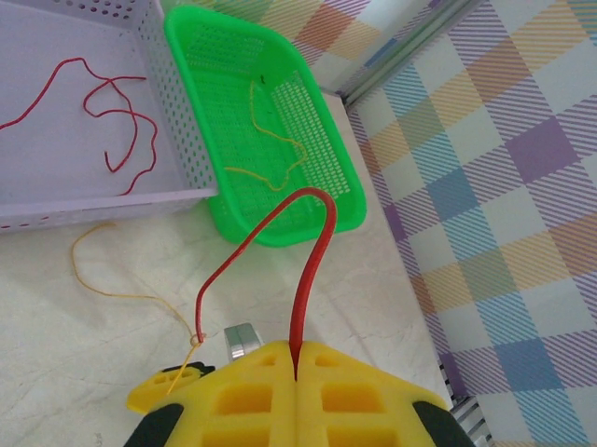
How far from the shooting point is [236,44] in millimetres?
604

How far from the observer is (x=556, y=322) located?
2.070 feet

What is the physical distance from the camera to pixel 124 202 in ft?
1.207

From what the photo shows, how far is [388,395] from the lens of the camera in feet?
0.216

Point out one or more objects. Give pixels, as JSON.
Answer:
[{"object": "thin orange-yellow cable", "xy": [122, 295]}, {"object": "red cable", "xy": [319, 246]}]

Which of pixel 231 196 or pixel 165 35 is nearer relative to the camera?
pixel 231 196

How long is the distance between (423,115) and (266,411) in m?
0.834

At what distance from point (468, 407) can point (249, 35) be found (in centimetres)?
79.7

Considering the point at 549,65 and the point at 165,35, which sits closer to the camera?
the point at 165,35

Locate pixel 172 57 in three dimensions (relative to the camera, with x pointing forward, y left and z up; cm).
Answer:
(47.8, 15.9, 22.1)

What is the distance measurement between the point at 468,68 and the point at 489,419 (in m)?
0.701

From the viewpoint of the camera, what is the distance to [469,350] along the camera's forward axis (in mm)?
742

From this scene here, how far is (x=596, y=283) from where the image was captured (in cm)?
58.9

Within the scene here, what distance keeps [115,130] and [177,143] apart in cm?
8.0

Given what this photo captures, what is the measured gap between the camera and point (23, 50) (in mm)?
446

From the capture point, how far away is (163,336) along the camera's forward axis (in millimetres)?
419

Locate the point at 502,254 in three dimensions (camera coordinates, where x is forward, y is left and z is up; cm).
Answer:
(69.1, -39.7, -5.7)

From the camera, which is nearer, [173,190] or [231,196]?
[231,196]
